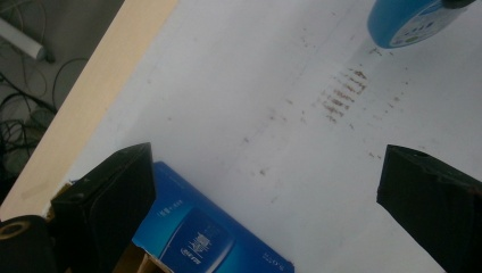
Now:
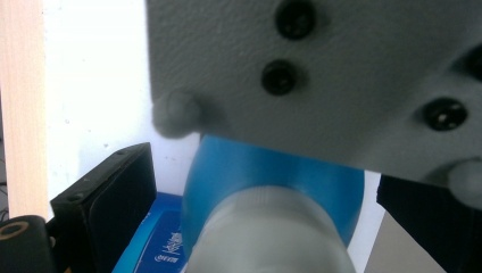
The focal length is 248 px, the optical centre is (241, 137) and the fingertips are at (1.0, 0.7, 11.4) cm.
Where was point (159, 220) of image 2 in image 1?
[189, 213]
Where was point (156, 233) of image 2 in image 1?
[183, 227]
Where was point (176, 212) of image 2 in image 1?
[204, 213]
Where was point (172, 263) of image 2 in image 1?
[195, 263]
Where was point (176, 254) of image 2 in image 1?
[199, 256]
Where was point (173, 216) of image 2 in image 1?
[201, 216]
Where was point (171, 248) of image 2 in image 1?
[195, 248]
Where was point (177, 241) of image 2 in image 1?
[202, 244]
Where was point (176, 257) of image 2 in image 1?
[199, 260]
